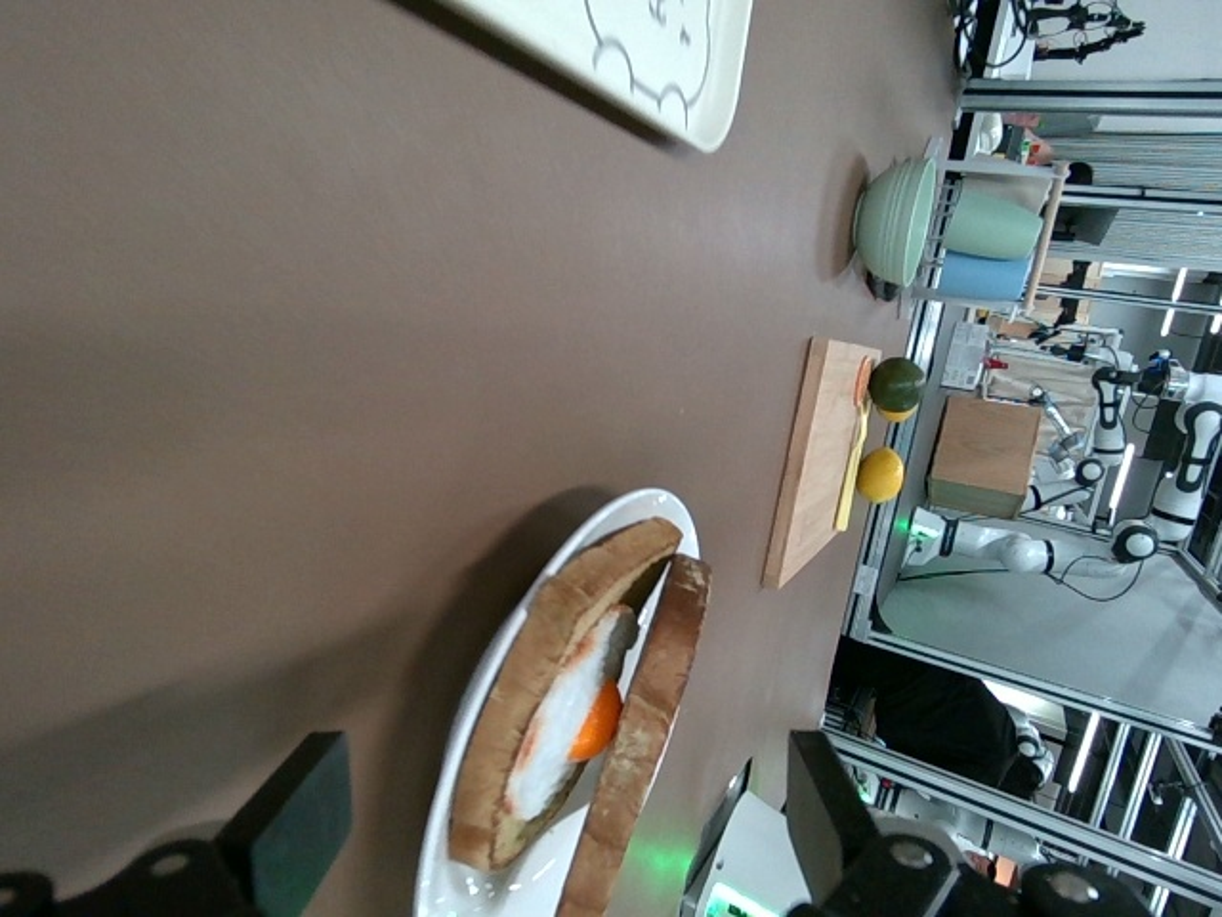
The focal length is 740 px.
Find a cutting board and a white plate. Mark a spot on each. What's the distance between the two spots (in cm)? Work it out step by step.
Cutting board: pixel (825, 419), depth ≈ 72.3 cm
White plate: pixel (451, 889), depth ≈ 27.0 cm
Offset in the image plane ≈ 33.3 cm
Depth offset = 72.3 − 27.0 = 45.3 cm
Distance = √(offset in the image plane² + depth offset²) = √(33.3² + 45.3²) = 56.2 cm
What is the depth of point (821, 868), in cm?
12.1
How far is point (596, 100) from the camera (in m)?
0.274
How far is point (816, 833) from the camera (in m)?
0.126
